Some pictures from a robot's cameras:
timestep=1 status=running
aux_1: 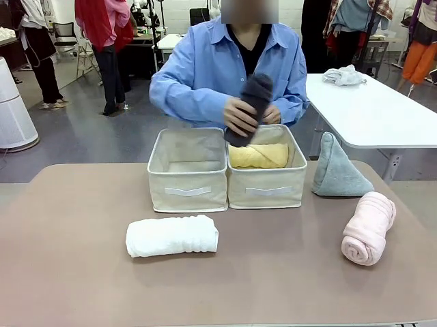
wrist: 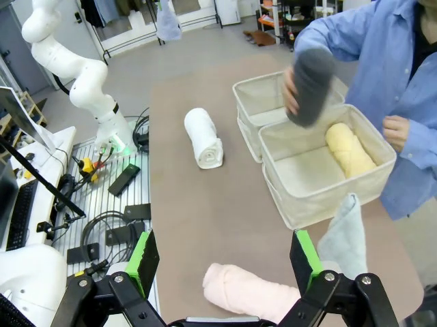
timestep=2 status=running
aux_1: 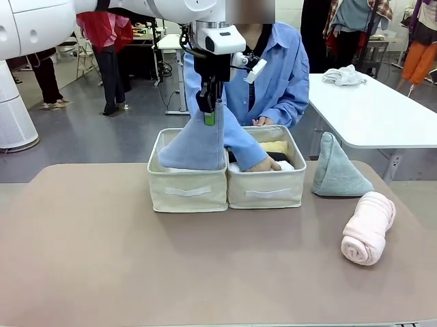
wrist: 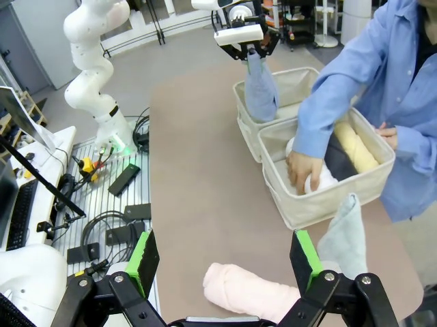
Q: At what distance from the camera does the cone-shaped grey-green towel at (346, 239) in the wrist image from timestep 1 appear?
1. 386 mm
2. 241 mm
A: 1
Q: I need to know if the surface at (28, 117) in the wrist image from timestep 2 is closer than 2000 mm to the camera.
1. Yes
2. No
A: 1
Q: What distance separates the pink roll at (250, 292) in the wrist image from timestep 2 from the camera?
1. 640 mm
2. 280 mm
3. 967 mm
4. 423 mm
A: 4
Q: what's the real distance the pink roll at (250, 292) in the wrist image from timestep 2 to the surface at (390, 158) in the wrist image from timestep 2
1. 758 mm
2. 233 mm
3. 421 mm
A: 3
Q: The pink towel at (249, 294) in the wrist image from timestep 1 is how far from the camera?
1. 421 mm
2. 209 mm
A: 1
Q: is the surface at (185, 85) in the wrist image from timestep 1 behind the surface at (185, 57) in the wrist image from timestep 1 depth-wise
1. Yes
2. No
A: 2
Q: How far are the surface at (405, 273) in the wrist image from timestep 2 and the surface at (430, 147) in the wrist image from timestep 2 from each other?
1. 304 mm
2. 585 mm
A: 1
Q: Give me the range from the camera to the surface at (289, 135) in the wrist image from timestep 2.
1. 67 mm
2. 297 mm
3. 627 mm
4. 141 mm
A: 3
